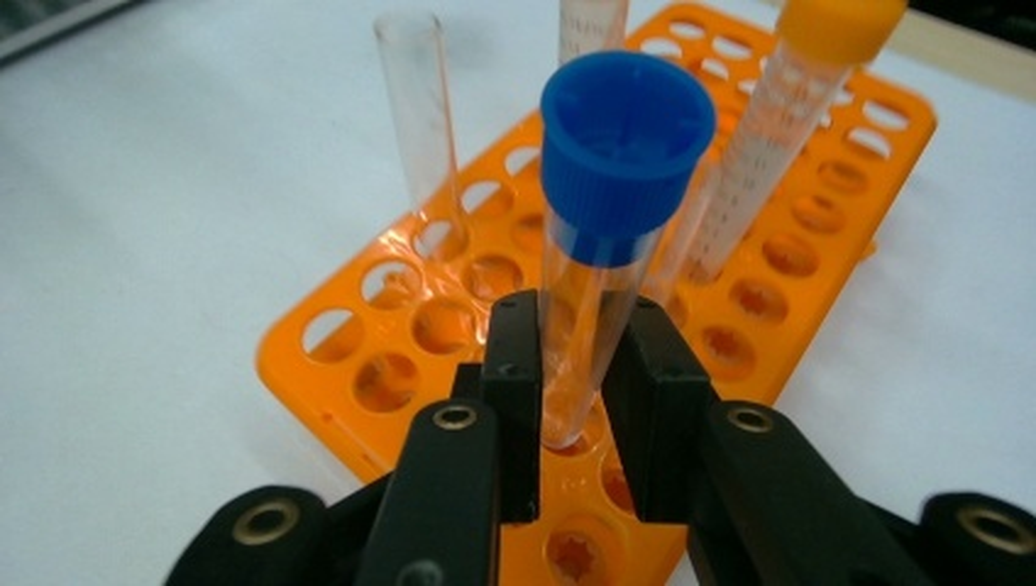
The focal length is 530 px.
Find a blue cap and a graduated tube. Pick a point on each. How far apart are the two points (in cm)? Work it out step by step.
Blue cap: pixel (626, 111), depth ≈ 5.4 cm
Graduated tube: pixel (409, 30), depth ≈ 11.9 cm
Gap in the image plane ≈ 5.4 cm
Depth gap = 11.9 − 5.4 = 6.5 cm
Straight-line distance = √(gap in the image plane² + depth gap²) = √(5.4² + 6.5²) = 8.5 cm
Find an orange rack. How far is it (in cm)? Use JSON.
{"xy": [360, 352], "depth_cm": 14.9}
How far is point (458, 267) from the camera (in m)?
0.17
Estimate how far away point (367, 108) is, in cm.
27.4
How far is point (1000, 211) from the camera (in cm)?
24.1
